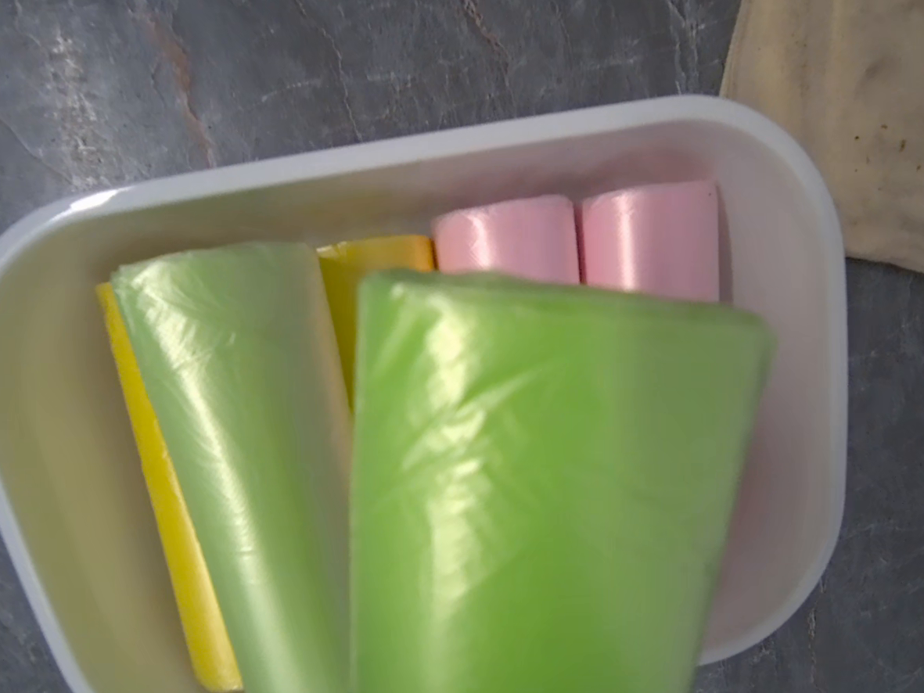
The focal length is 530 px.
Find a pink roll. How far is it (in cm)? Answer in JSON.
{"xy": [649, 231], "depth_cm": 15.4}
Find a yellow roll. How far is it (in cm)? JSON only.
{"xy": [211, 651], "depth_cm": 17.2}
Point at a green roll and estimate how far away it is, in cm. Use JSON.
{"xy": [227, 312], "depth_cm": 12.3}
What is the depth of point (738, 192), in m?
0.158
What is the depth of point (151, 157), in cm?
18.4
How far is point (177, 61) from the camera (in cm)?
17.8
